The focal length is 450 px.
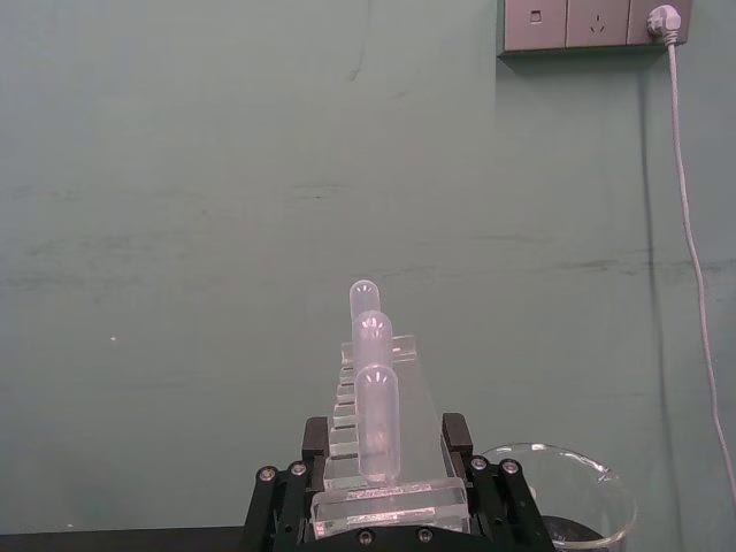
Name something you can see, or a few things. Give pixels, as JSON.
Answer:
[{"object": "pipette bulbs", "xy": [375, 421]}]

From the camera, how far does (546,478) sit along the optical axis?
0.955 feet

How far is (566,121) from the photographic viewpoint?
667 millimetres

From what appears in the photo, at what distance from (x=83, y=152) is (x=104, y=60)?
0.138m

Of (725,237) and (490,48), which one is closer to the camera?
(490,48)

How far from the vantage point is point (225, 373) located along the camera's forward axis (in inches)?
29.96

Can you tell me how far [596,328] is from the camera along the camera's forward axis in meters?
0.731

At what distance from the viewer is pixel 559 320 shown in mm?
730

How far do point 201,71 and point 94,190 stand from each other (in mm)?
247

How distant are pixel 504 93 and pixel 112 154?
59.3 cm

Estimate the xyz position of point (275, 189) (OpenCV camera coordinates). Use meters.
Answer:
(-0.138, -0.134, 0.689)

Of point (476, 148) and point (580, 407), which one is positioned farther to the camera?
point (580, 407)

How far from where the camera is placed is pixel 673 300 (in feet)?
2.346

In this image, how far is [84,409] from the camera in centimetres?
77.4

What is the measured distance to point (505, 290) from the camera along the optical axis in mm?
719

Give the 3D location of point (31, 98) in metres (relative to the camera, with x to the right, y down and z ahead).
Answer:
(-0.495, -0.265, 0.665)

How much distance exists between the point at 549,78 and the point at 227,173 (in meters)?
0.496
